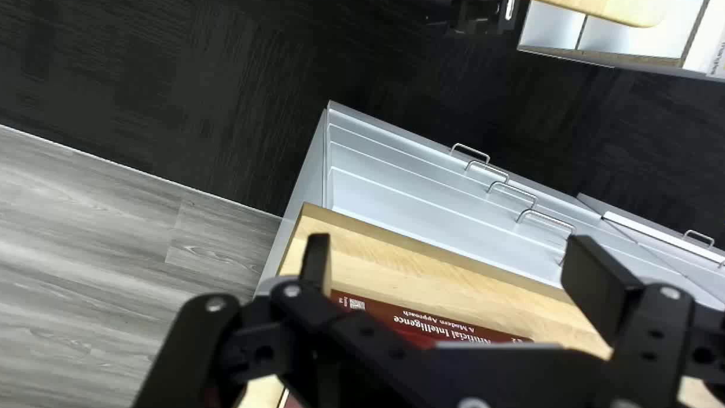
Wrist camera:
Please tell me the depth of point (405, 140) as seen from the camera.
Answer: 1054 mm
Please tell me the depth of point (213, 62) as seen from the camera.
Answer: 1155 mm
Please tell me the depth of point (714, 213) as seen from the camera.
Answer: 1467 mm
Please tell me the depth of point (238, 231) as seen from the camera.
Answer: 1355 mm
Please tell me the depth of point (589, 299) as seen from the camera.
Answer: 141 mm
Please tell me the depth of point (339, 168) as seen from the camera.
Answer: 595 mm
